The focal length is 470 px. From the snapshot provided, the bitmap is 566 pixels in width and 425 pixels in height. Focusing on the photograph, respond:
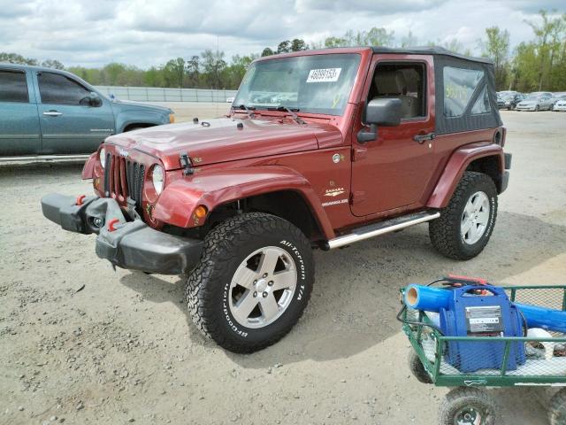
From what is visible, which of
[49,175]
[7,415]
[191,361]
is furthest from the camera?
[49,175]

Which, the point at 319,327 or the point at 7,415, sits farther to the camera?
the point at 319,327

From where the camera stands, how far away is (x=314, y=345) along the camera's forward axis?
319cm

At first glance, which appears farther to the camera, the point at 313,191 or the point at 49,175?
the point at 49,175

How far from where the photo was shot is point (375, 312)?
366 cm

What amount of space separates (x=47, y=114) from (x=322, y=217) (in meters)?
6.54

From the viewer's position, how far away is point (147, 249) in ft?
8.84

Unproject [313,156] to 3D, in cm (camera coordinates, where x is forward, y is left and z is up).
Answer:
(334, -22, 40)

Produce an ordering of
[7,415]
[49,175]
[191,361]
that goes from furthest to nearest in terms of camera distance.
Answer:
[49,175] > [191,361] > [7,415]

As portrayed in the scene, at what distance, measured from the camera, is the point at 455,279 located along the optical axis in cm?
271

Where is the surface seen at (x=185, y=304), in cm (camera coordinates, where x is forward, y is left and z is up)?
(370, 77, -72)

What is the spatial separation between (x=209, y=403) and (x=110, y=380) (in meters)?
0.64

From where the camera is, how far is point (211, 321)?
9.32 feet

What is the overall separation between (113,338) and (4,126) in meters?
6.01

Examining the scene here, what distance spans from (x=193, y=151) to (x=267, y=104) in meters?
1.37

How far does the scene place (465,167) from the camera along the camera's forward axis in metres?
4.33

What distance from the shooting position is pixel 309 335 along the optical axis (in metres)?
3.32

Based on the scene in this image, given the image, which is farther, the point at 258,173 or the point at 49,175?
the point at 49,175

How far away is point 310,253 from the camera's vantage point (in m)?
3.23

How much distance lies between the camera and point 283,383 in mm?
2811

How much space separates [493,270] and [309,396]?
2.63 metres

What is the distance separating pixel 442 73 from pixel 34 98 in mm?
6702

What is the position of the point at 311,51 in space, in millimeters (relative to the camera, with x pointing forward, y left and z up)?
(3961, -243, 1357)
